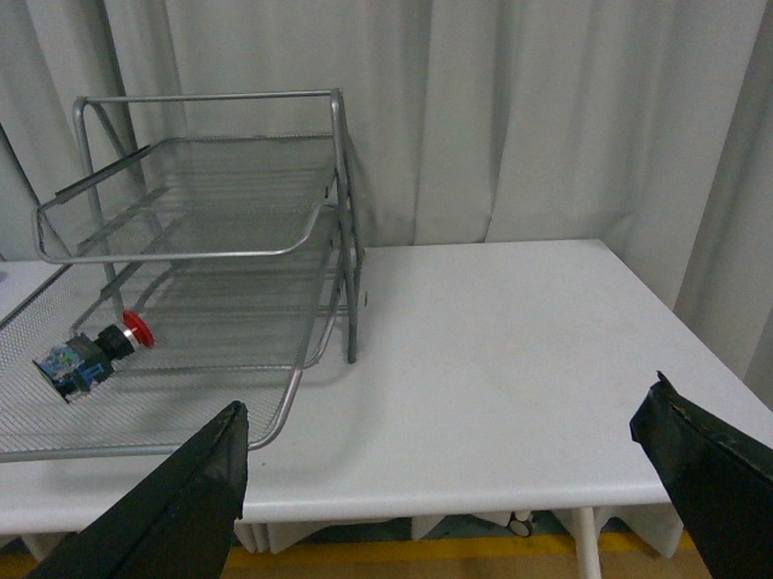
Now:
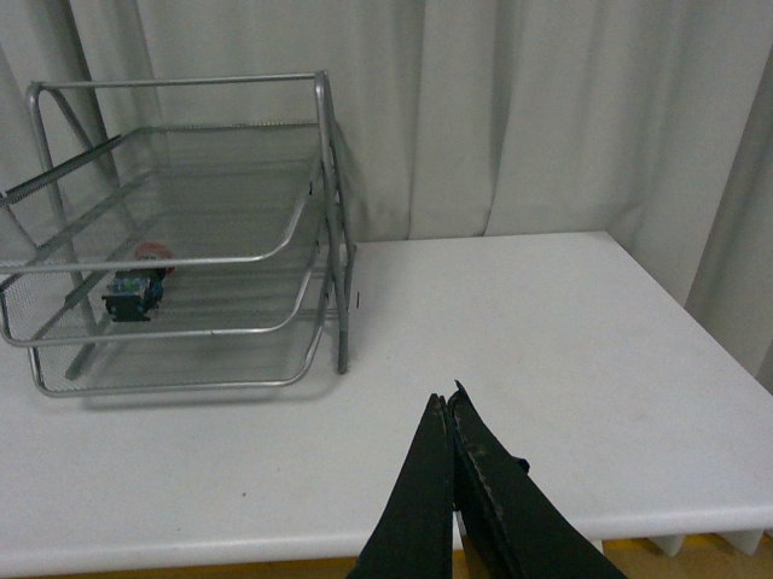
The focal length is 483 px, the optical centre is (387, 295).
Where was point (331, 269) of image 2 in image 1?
[342, 268]
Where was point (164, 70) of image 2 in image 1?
[192, 86]
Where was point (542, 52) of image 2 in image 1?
[538, 72]
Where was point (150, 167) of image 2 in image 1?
[175, 174]
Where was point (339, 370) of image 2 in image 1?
[349, 360]
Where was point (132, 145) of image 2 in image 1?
[159, 154]
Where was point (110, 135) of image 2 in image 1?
[140, 145]
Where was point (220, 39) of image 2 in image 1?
[244, 58]
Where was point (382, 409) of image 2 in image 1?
[388, 393]
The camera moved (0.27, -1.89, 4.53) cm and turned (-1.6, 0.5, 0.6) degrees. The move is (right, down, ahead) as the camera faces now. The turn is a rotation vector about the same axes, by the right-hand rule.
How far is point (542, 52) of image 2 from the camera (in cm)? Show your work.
Same point in image 1: (538, 72)
Lens distortion: small
With the camera's turn undone = (538, 72) rotated by (1.6, -0.5, -0.6) degrees = (533, 54)
Shift in x = 533 - 542 = -9 px, too small to triangulate
Depth by eye: about 57.4 cm
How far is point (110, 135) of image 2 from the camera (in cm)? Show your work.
Same point in image 1: (140, 145)
Lens distortion: small
With the camera's turn undone = (140, 145) rotated by (1.6, -0.5, -0.6) degrees = (131, 132)
Shift in x = 131 - 110 = 21 px
Pixels from centre = 131 - 387 = -256 px
Depth = (focal length * move right - pixels from centre * move ahead) / shift = (483 * 0.27 - (-256) * 4.53) / 21 = (130.41 - (-1159.68)) / 21 = 1290.09 / 21 = 61.4 cm
